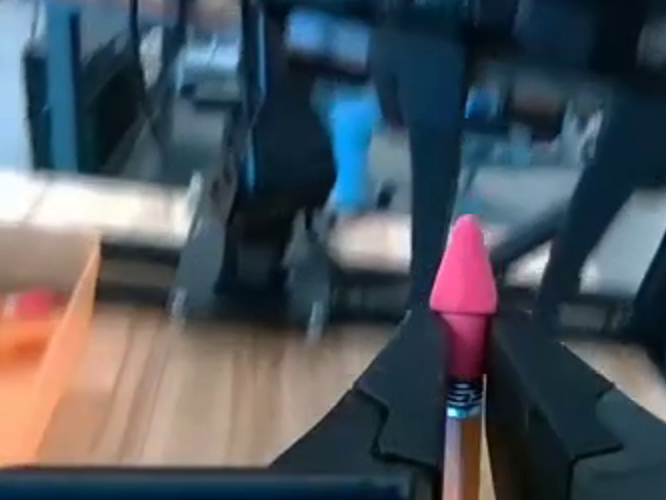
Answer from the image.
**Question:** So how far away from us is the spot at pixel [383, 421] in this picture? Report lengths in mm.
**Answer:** 68 mm

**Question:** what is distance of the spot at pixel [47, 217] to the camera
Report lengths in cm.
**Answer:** 63.7 cm

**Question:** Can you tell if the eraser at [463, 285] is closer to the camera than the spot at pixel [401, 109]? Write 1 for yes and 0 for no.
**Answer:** 1

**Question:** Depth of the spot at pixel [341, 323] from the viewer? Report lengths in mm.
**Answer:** 562 mm

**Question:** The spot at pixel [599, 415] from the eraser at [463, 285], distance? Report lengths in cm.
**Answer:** 3.3 cm

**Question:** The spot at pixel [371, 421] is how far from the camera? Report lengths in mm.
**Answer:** 68 mm

